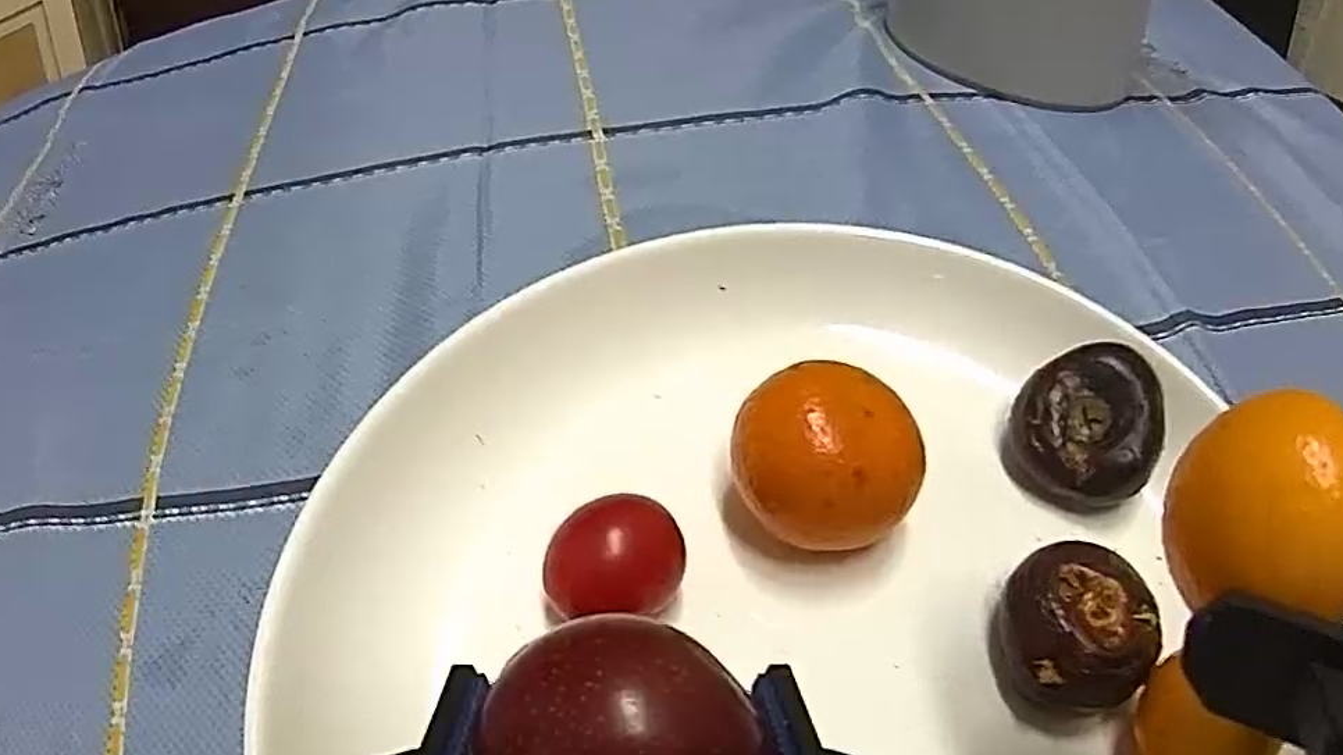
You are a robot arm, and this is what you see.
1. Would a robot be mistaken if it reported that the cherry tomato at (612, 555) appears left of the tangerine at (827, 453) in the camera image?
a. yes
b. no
b.
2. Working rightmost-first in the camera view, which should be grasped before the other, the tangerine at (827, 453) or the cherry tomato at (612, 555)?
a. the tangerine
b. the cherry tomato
a.
